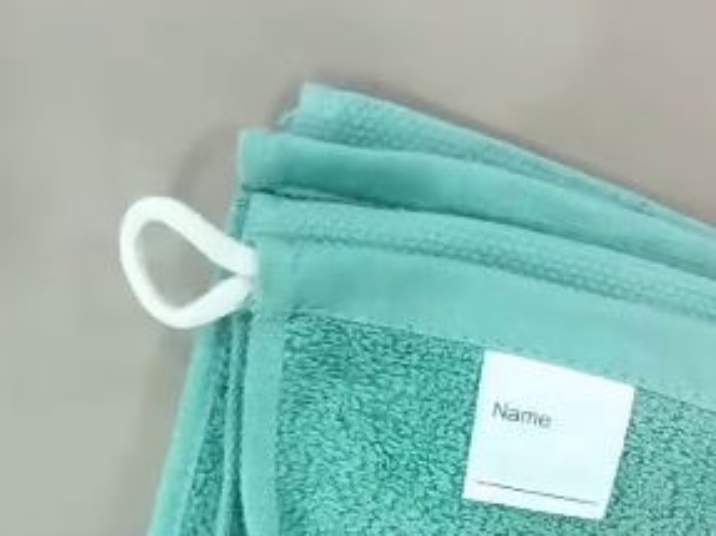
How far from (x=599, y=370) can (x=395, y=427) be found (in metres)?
0.044

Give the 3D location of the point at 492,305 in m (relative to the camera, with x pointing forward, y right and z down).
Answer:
(0.179, 0.027, 0.007)

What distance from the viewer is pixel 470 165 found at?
0.183 m

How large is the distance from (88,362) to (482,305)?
99 millimetres

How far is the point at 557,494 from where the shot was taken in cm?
18.5

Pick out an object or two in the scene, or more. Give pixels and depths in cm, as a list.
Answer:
- white tag (552,440): 18.3 cm

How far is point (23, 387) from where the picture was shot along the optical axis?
21.8 cm

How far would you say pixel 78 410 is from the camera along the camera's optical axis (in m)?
0.217

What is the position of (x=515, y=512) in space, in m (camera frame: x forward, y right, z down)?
(0.188, 0.034, 0.052)

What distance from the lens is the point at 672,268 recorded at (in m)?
0.180

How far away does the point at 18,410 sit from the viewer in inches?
8.64

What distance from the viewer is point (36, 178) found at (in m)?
0.206

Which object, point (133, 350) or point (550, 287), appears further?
point (133, 350)

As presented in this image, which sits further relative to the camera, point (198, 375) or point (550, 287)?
point (198, 375)

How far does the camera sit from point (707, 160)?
0.625 ft

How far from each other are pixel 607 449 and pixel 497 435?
24 millimetres

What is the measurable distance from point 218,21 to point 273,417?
0.288 feet

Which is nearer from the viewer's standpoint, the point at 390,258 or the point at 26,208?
the point at 390,258
